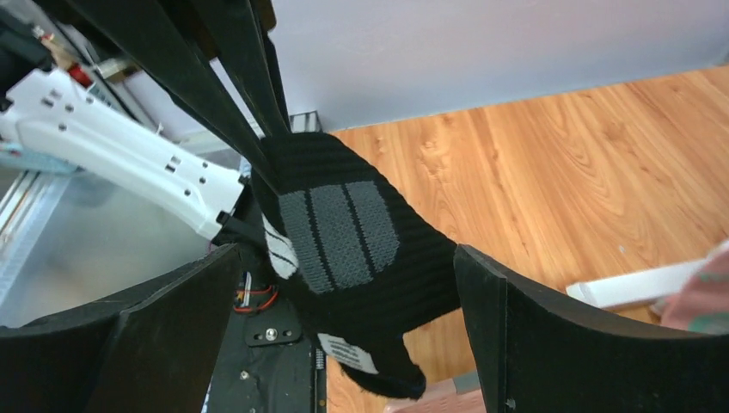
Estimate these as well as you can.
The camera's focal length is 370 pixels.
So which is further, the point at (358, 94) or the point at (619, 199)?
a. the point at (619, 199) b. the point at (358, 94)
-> b.
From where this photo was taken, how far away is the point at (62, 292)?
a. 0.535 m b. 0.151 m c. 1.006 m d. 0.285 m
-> a.
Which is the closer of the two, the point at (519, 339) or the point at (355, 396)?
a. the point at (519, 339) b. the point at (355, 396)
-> a.
